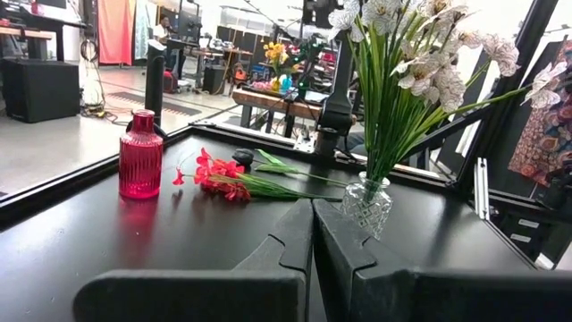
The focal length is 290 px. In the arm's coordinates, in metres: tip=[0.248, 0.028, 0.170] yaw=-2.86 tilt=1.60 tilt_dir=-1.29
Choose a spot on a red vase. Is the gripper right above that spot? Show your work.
Red vase: at (139, 141)
Going straight down, the gripper lands: below the picture
Gap right in the picture: about -0.208 m
Gap up in the picture: about 0.300 m
Picture right, in the arm's axes = (cos(yaw), sin(yaw)) = (cos(-2.86), sin(-2.86)) = (-0.961, -0.278)
Picture up, in the arm's axes = (-sin(yaw), cos(yaw)) = (0.278, -0.961)
Move = gap right * picture right + gap up * picture up = -0.208 * (-0.961, -0.278) + 0.300 * (0.278, -0.961) = (0.283, -0.230) m
New position = tip + move = (0.248, 0.028) + (0.283, -0.230) = (0.531, -0.202) m
Distance to move = sqrt(0.283^2 + (-0.230)^2) = 0.365 m
Lined up (within 0.02 m)? 0.365 >= 0.02, so no
